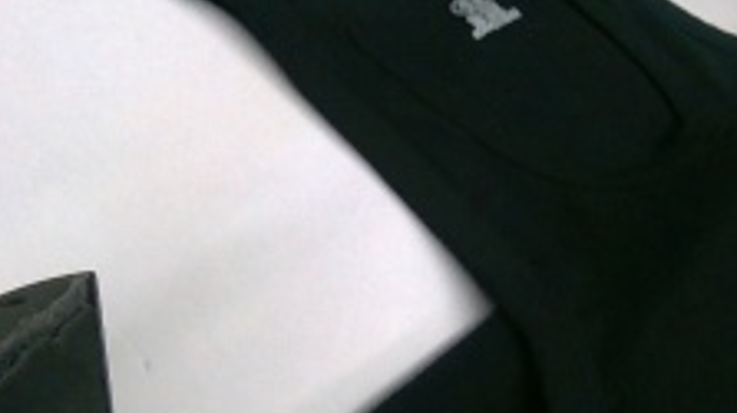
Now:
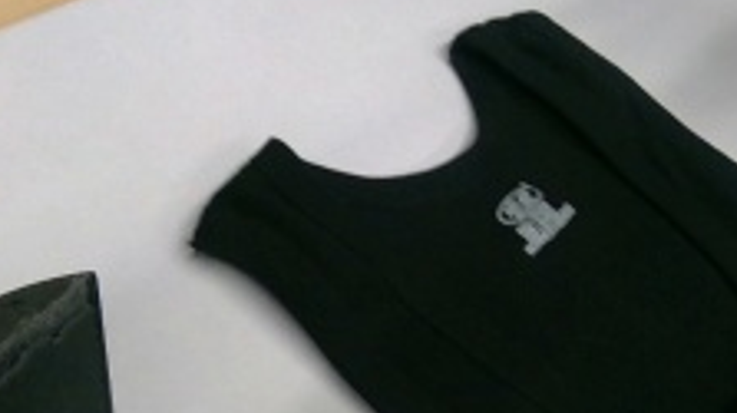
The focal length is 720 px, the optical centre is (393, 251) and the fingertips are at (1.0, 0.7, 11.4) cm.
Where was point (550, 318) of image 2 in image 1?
[488, 81]
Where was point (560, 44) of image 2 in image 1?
out of view
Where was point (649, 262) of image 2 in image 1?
[583, 58]
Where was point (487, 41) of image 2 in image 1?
out of view
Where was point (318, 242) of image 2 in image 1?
out of view
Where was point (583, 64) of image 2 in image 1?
out of view
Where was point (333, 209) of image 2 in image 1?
out of view
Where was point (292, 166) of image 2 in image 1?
out of view
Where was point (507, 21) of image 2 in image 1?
out of view
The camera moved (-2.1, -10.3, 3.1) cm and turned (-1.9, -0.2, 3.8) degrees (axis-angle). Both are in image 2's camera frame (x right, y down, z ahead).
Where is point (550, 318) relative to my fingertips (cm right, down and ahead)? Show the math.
Match in image 1: (488, 81)
Lens distortion: small
Without the rotation = (488, 81) rotated by (1.9, 0.2, -3.8) degrees = (479, 49)
Shift in y = 49 - 318 = -269 px
Pixels from centre = 49 - 251 = -202 px
Depth = (focal length × move down - pixels from centre × move ahead) / shift = (720 × (-10.3) - (-202) × 3.1) / (-269) = (-7416 - (-626.2)) / (-269) = -6789.8 / (-269) = 25.2 cm
Right of the camera = (x - centre x) × depth / focal length = (550 - 393) × 25.2 / 720 = 5.5 cm
Down from the camera = (y - centre y) × depth / focal length = (318 - 251) × 25.2 / 720 = 2.3 cm
Offset = (right, down, depth) - fingertips = (5.5, 2.3, 25.2) - (1.0, 0.7, 11.4) = (4.5, 1.6, 13.8) cm
Would the fingertips close on that exact spot? no
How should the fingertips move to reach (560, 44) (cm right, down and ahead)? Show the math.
Match in image 1: out of view, so can't triangulate
Depth by eye ≈ 33.0 cm
Right of the camera = (x - centre x) × depth / focal length = (560 - 393) × 33.0 / 720 = 7.7 cm
Down from the camera = (y - centre y) × depth / focal length = (44 - 251) × 33.0 / 720 = -9.5 cm
Offset = (right, down, depth) - fingertips = (7.7, -9.5, 33.0) - (1.0, 0.7, 11.4) = (6.7, -10.2, 21.6) cm
Would the fingertips close on that exact spot? no
